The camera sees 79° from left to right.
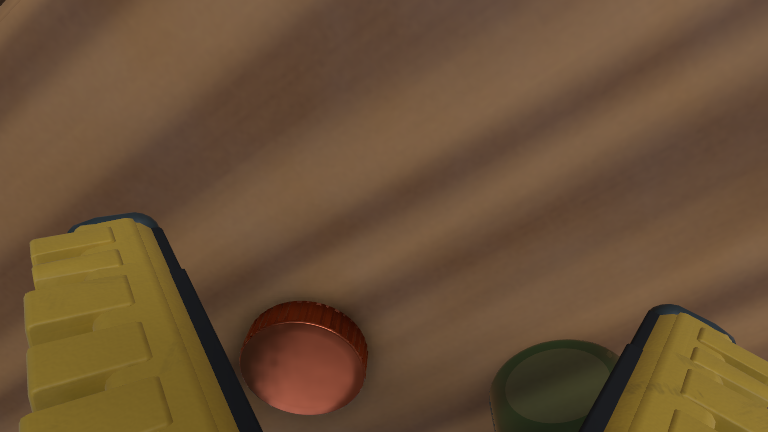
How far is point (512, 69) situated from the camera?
0.163 meters

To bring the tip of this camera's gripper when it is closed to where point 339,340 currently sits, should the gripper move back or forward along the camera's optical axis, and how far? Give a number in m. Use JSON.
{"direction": "forward", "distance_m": 0.086}

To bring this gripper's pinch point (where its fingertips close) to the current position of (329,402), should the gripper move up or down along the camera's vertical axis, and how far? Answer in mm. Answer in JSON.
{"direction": "down", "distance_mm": 64}

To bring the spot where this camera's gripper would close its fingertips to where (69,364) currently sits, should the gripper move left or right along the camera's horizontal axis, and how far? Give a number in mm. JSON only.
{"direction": "left", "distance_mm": 48}

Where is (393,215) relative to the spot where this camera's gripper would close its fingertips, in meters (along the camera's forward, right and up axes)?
(0.075, 0.000, 0.024)

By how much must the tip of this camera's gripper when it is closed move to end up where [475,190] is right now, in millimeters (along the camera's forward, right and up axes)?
(68, 32, 33)

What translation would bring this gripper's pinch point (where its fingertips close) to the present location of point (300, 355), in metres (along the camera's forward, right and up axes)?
(0.091, -0.041, -0.039)

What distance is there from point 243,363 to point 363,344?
5.5 centimetres

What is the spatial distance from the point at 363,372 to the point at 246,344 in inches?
2.10

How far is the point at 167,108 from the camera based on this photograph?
17.5cm

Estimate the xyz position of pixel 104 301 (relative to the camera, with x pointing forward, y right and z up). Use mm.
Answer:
(77, -46, -14)

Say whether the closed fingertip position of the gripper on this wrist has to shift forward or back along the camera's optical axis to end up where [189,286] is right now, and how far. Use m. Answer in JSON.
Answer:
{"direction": "back", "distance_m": 0.028}

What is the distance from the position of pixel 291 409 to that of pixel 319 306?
0.055 meters

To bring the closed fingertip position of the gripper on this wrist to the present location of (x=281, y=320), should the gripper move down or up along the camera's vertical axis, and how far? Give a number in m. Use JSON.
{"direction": "down", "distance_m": 0.022}

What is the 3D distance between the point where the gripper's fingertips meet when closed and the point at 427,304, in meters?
0.097

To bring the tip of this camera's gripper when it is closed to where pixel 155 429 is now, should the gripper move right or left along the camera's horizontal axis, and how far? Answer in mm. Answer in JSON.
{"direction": "left", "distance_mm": 33}

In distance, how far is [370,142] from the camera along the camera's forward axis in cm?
17.7

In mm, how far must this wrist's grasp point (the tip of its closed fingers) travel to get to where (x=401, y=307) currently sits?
97

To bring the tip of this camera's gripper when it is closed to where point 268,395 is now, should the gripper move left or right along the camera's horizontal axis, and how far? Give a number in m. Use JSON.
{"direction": "left", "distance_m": 0.058}

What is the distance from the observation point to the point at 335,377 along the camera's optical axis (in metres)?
0.212
